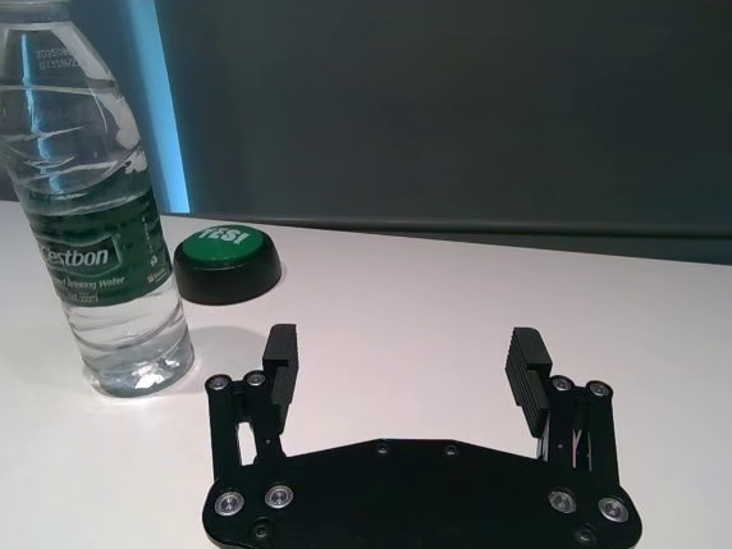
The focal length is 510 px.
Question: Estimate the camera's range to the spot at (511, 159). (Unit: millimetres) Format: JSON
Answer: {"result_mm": 723}

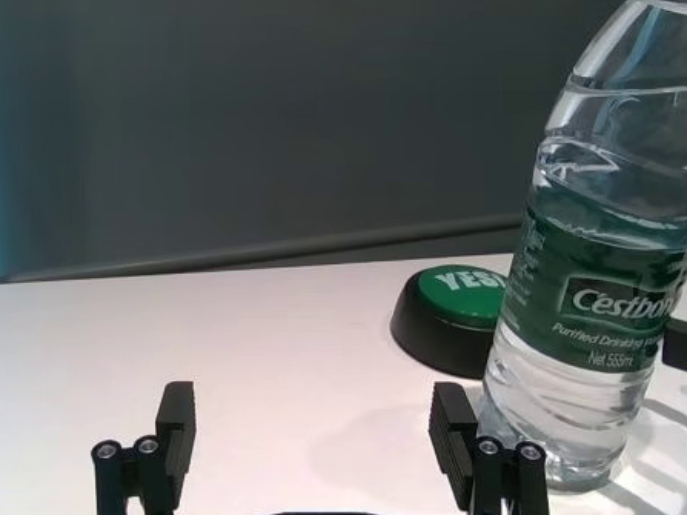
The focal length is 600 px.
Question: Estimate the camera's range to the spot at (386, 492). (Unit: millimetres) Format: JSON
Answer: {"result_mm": 261}

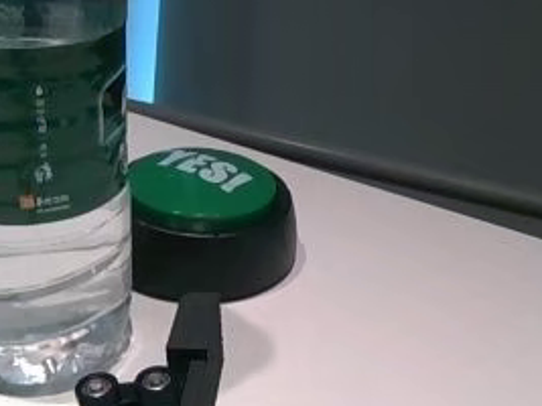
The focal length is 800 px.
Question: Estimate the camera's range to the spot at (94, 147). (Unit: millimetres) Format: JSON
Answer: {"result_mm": 239}

